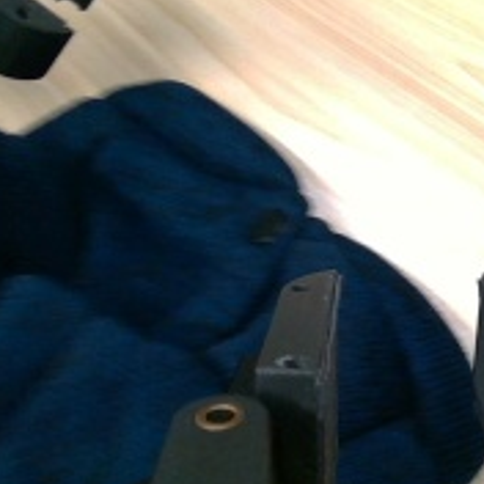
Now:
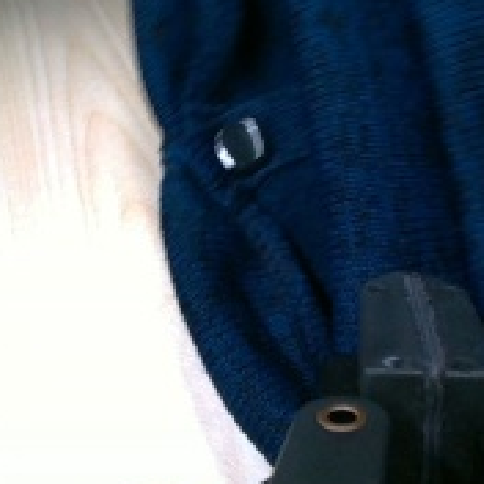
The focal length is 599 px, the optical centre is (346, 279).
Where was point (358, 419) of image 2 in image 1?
on the gripper
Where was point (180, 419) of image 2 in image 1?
out of view
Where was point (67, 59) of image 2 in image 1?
out of view
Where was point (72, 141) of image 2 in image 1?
out of view
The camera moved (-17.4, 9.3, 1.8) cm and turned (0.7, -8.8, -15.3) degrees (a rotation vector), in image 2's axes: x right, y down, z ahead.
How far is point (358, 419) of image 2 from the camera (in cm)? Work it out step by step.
In image 1: it moves with the camera, so can't triangulate
Depth ≈ 7.3 cm
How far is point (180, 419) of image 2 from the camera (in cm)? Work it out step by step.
In image 1: out of view, so can't triangulate
Depth ≈ 14.2 cm
